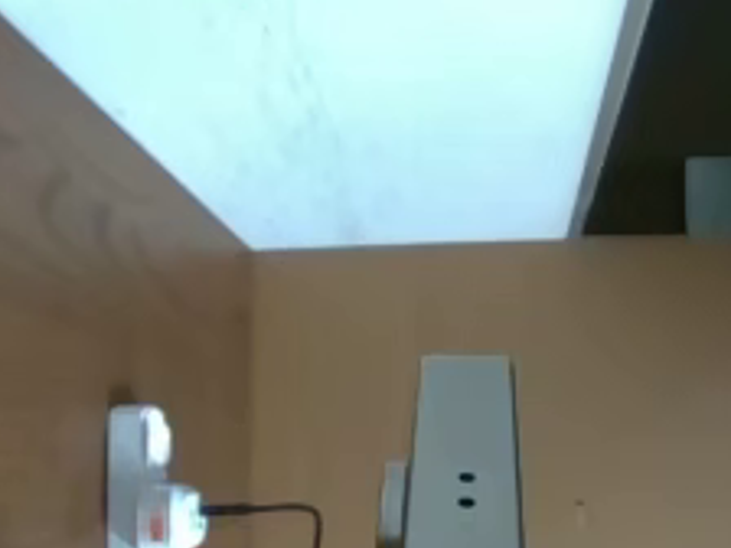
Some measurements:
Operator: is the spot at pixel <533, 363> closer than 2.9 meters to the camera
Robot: yes
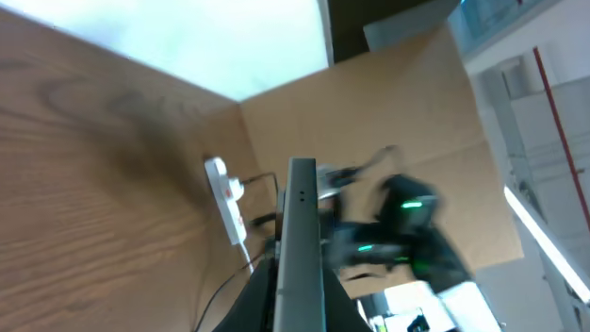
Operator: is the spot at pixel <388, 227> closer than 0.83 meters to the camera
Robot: yes
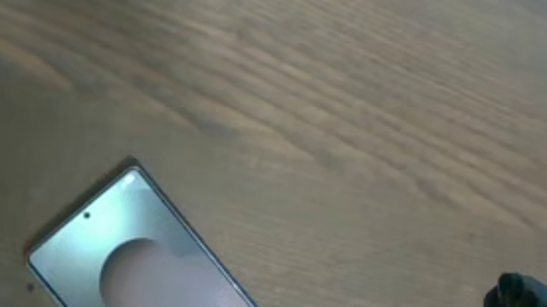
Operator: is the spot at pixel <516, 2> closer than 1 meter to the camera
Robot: yes
